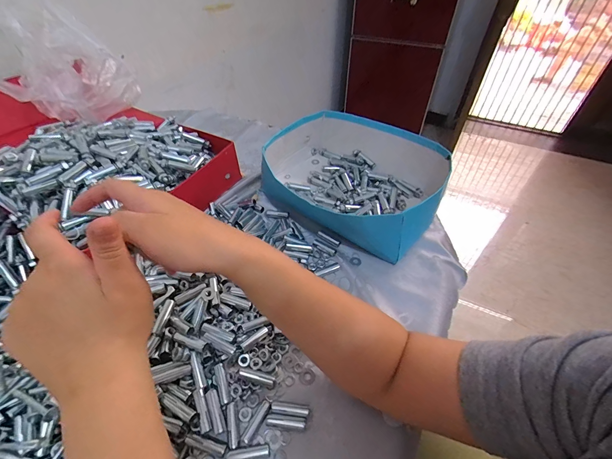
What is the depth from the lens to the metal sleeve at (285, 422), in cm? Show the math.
Edge pixels: (265, 419), (306, 425)
True size across the view ≈ 4.1 cm
Apparent size = sqrt((306 - 265)^2 + (425 - 419)^2) = 41 px
Focal length ≈ 290 px
Depth = focal length * true size / apparent size = 290 * 4.1 / 41 = 29.0 cm
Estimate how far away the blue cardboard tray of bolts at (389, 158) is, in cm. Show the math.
Edge pixels: (269, 139), (432, 220)
True size across the view ≈ 32.3 cm
Apparent size = sqrt((432 - 269)^2 + (220 - 139)^2) = 182 px
Depth = focal length * true size / apparent size = 290 * 32.3 / 182 = 51.5 cm
